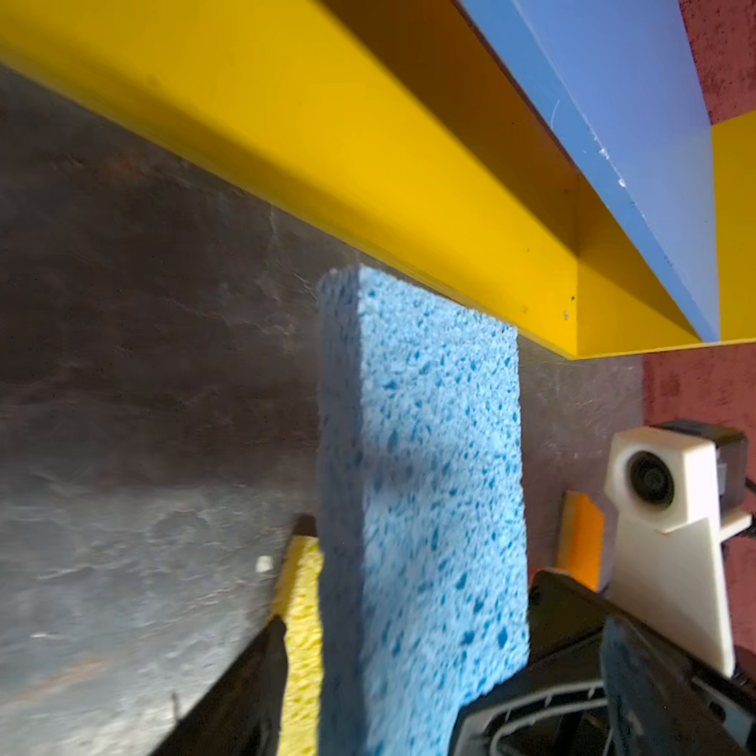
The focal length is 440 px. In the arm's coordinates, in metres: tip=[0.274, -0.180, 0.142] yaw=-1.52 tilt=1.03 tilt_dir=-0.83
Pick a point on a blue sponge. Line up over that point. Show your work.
Blue sponge: at (420, 523)
Where the gripper would land: (409, 637)
Offset right in the image ≈ 0.002 m
Offset up in the image ≈ 0.023 m
Image right, in the arm's axes = (cos(yaw), sin(yaw)) = (cos(-1.52), sin(-1.52)) = (0.051, -0.999)
Image up, in the arm's axes = (-sin(yaw), cos(yaw)) = (0.999, 0.051)
Move = offset right × image right + offset up × image up = 0.002 × (0.051, -0.999) + 0.023 × (0.999, 0.051) = (0.023, -0.001) m
Target = tip + move = (0.274, -0.180) + (0.023, -0.001) = (0.297, -0.181) m
Distance to move = √(0.023² + (-0.001)²) = 0.023 m
Already lined up (within 0.02 m)? 0.023 ≥ 0.02, so no
